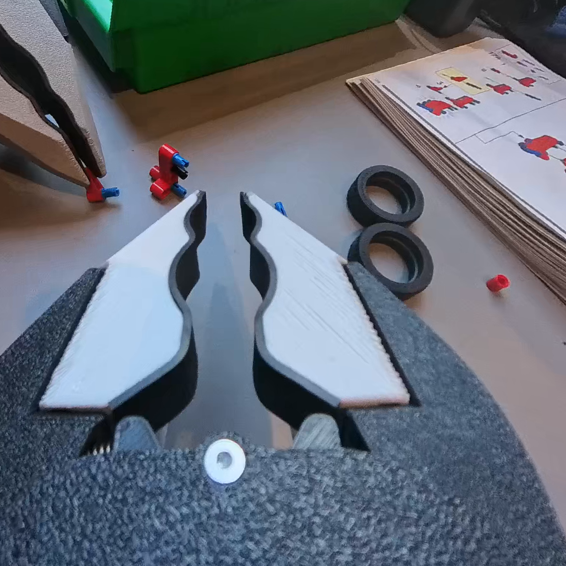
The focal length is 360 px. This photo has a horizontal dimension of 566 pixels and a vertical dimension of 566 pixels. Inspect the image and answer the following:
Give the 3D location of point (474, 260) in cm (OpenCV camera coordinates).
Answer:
(10.9, -1.8, 23.4)

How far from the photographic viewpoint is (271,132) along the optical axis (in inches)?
9.11

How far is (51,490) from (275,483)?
0.030 meters

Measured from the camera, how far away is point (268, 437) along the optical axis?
0.536 ft

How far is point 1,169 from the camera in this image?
168 mm

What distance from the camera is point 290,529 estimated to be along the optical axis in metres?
0.051

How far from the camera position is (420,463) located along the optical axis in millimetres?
64

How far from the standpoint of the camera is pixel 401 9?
311mm

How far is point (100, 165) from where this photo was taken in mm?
161

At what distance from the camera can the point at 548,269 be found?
23.5 centimetres

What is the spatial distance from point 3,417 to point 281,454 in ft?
0.153

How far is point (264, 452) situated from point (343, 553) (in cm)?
1.4

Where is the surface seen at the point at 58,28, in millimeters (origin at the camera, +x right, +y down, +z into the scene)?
(-106, -120, 137)

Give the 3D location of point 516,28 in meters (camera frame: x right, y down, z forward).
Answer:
(0.217, -0.248, 0.349)

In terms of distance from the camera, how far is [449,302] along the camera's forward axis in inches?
8.55
